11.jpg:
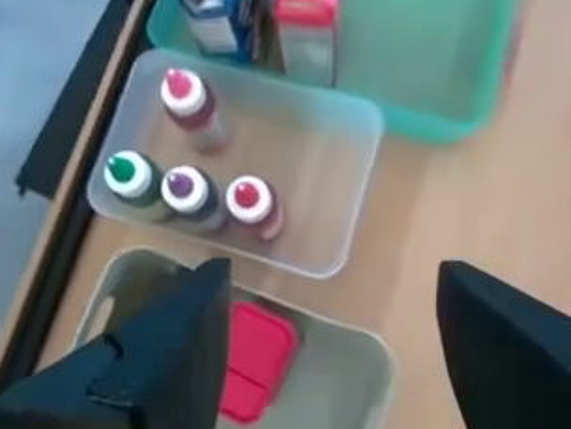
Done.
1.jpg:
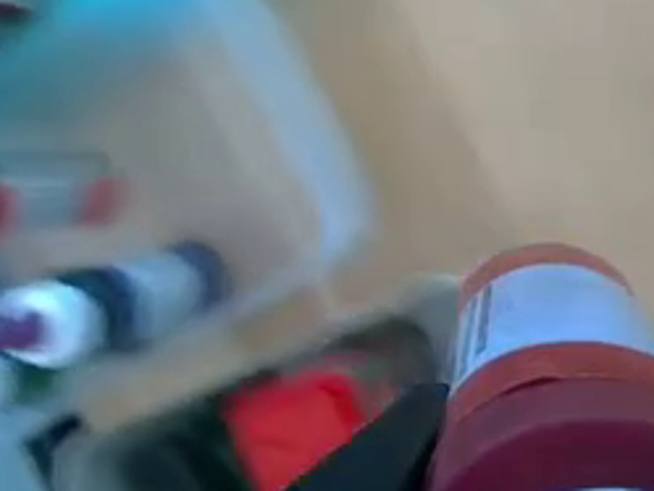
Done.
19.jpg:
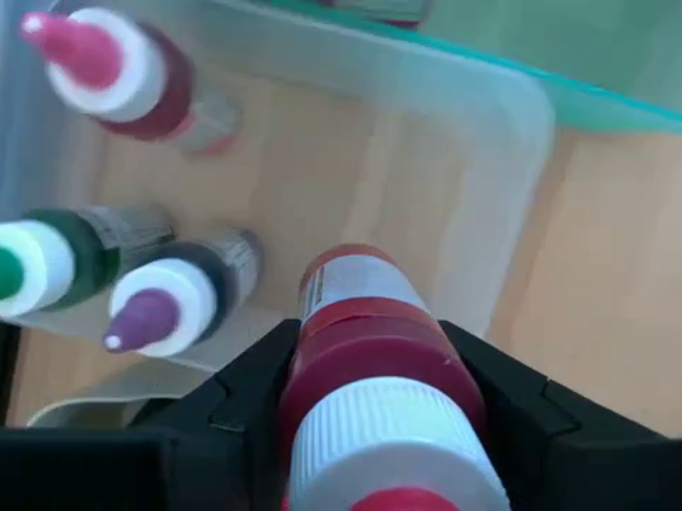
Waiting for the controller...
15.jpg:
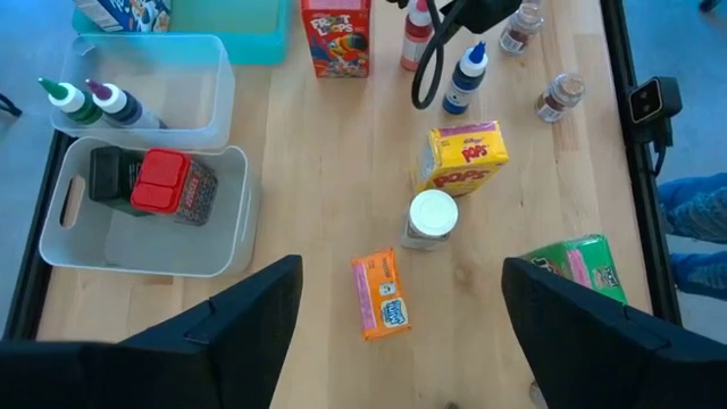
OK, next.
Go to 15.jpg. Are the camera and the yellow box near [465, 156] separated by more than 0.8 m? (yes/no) No
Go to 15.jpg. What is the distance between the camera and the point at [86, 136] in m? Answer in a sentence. That's 0.389 m.
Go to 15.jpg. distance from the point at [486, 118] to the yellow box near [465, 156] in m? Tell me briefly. Roughly 0.177 m in a straight line.
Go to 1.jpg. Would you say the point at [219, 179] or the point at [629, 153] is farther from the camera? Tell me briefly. Probably the point at [219, 179].
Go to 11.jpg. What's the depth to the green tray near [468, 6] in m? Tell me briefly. 0.497 m from the camera.
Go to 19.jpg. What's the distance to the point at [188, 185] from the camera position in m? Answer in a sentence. It's about 0.218 m away.
